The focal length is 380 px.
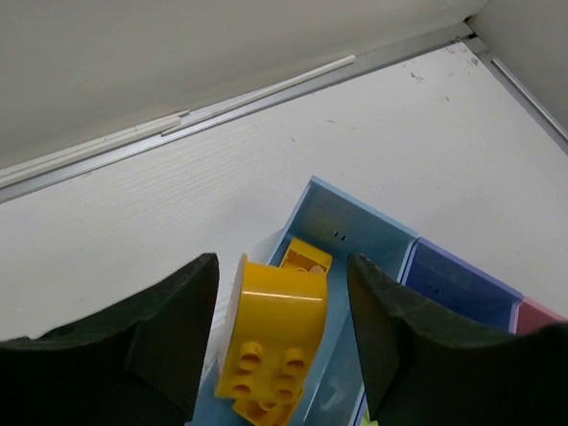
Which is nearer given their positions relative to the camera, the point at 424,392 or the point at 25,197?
the point at 424,392

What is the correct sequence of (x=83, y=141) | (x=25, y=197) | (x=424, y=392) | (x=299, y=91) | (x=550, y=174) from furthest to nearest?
(x=550, y=174) → (x=299, y=91) → (x=83, y=141) → (x=25, y=197) → (x=424, y=392)

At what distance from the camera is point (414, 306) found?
0.088m

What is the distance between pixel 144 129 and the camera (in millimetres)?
307

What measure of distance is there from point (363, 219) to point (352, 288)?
0.107 metres

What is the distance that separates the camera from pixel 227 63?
0.322 meters

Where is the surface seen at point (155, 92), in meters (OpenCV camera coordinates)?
(-0.102, -0.096, 0.302)

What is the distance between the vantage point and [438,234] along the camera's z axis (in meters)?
0.322

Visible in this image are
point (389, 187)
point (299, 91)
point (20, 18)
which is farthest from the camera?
point (299, 91)

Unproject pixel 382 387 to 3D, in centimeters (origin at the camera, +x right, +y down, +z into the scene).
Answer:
(2.4, 4.2, 8.9)

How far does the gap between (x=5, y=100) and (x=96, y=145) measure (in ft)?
0.213

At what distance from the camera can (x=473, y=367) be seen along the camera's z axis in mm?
46

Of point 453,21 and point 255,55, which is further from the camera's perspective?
point 453,21

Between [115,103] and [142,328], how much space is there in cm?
25.3

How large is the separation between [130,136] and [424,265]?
0.240 meters

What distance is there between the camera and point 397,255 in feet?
0.761

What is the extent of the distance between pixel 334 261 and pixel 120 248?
152mm

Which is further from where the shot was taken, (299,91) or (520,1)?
(520,1)

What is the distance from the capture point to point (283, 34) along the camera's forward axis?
1.081 ft

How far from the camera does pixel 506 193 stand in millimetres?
363

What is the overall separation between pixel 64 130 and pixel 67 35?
0.082 metres

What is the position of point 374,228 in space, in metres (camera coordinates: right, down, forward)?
(0.057, 0.010, 0.234)

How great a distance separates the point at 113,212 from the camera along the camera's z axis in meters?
0.267
